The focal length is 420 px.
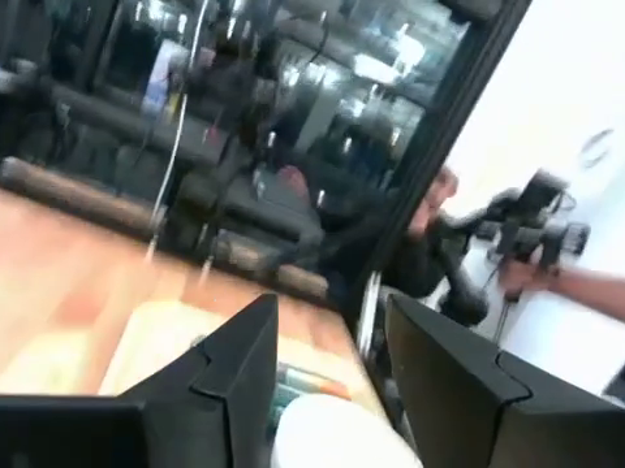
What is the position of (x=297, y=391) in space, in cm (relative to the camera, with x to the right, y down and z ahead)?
(-2.1, 20.9, 55.3)

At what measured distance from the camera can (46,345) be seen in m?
0.426

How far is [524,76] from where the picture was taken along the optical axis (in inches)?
54.56

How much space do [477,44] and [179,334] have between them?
0.737 metres

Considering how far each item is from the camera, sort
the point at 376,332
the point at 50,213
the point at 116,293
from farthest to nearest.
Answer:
1. the point at 376,332
2. the point at 50,213
3. the point at 116,293

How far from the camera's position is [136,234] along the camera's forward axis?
765mm

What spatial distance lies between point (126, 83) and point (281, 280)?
0.927m

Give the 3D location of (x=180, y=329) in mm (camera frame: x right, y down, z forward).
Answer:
(-181, 131, 562)

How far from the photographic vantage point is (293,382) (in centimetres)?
56.8

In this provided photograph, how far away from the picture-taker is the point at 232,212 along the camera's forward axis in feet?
3.663

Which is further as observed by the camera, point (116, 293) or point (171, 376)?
point (116, 293)

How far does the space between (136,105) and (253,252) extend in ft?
1.889

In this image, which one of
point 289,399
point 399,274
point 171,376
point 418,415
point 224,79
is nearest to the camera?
point 171,376

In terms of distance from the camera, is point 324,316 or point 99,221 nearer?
point 99,221

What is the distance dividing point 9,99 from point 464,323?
6.601 feet

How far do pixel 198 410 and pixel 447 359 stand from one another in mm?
44

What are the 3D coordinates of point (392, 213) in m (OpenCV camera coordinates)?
(0.155, -0.039, 0.840)

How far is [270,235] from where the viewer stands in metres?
1.170

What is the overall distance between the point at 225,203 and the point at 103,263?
0.247 metres

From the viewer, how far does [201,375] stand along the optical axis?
0.205ft

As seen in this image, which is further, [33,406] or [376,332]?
[376,332]

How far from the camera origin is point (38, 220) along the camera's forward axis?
25.87 inches

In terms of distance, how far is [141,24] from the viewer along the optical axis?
1.289 m
